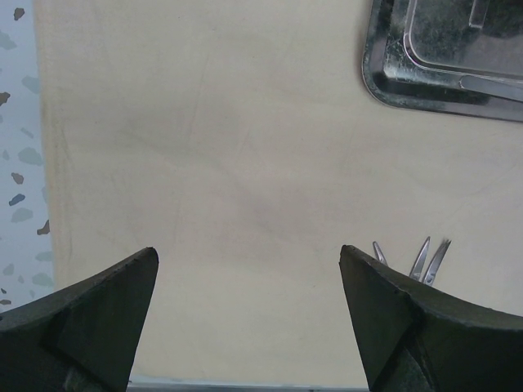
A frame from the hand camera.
1. Determine the left-right offset of the steel tray located at column 384, row 73 from the fingertips. A rough figure will do.
right: 0.11 meters
2. What is the separation between the fingertips and the spot located at column 246, row 147? A rough figure will do.
0.14 meters
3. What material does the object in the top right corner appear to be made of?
It appears to be made of shiny grey metal.
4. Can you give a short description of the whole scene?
A wide, plain beige surface fills most of the view, with a grey metal tray partly visible at the top right. Two dark gripper fingers reach in from the bottom, and the tips of a few shiny metal items poke out near the right one. A strip of pale, speckled surface runs down the left edge.
5. How much reach is still needed along the approach axis to get level with the steel tray located at column 384, row 73? A rough figure will do.
0.17 meters
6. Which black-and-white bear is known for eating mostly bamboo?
The giant panda
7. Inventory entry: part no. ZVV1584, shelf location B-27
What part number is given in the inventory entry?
The part number is ZVV1584.
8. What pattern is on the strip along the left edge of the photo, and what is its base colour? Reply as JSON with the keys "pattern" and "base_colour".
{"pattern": "irregular speckles or chips", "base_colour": "pale bluish grey"}
